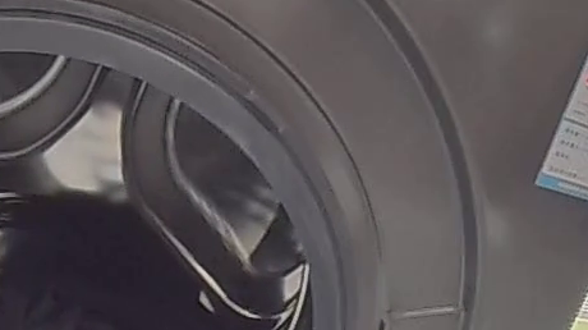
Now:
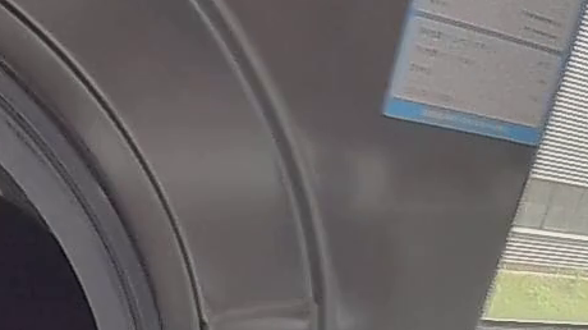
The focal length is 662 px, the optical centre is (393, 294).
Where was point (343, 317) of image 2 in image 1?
[479, 323]
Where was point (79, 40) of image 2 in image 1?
[346, 114]
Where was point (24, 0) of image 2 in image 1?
[313, 81]
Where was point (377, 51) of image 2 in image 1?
[537, 142]
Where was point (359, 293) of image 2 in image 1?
[496, 305]
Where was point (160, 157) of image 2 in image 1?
[383, 200]
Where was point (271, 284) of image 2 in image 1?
[438, 295]
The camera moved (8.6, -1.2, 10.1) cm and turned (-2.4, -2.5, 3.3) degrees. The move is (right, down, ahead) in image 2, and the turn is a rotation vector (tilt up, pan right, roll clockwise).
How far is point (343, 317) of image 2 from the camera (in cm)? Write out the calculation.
Match in image 1: (479, 323)
Lens distortion: small
With the camera's turn undone = (479, 323) rotated by (2.4, 2.5, -3.3) degrees = (509, 290)
Disparity in x = 509 − 343 = 166 px
Pixels from centre = 509 − 393 = 116 px
Depth = (focal length × move right − pixels from centre × move ahead) / disparity = (662 × 8.6 − 116 × 10.1) / 166 = (5693.2 − 1171.6) / 166 = 4521.6 / 166 = 27.2 cm
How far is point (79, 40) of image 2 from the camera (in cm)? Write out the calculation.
Match in image 1: (346, 114)
Lens distortion: too large to triangulate
Depth by eye ≈ 19.1 cm
